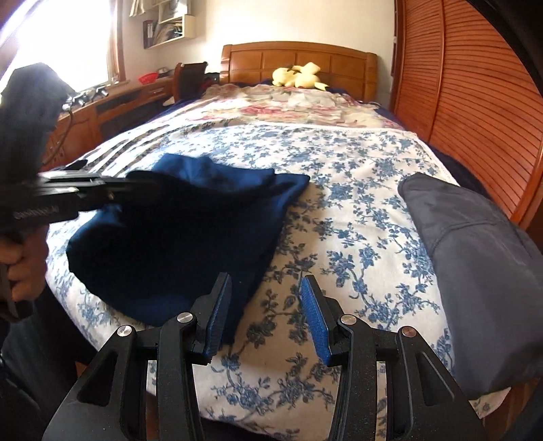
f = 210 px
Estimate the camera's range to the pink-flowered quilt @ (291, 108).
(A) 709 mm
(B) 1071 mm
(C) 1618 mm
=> B
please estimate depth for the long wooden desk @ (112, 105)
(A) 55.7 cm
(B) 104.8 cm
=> B
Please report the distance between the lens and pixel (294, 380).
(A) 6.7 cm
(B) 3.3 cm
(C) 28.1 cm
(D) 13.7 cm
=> D
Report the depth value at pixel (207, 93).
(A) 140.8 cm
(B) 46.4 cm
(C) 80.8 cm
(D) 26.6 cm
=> A
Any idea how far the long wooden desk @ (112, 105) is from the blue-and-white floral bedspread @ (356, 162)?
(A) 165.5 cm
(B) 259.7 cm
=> A
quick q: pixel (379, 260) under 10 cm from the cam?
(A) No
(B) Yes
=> A
